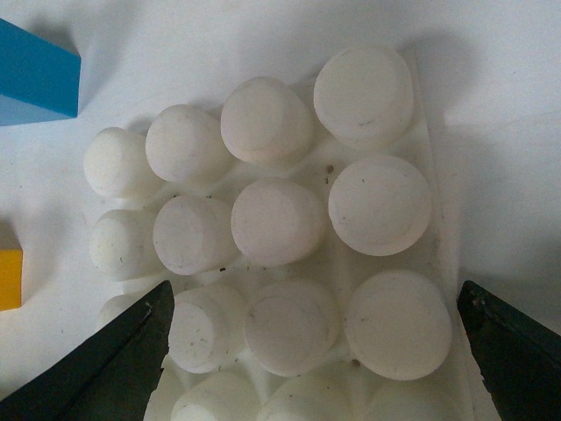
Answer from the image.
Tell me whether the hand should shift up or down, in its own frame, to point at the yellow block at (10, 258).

down

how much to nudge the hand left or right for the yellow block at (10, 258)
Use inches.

left 6.2

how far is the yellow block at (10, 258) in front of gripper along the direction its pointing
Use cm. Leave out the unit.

7.6

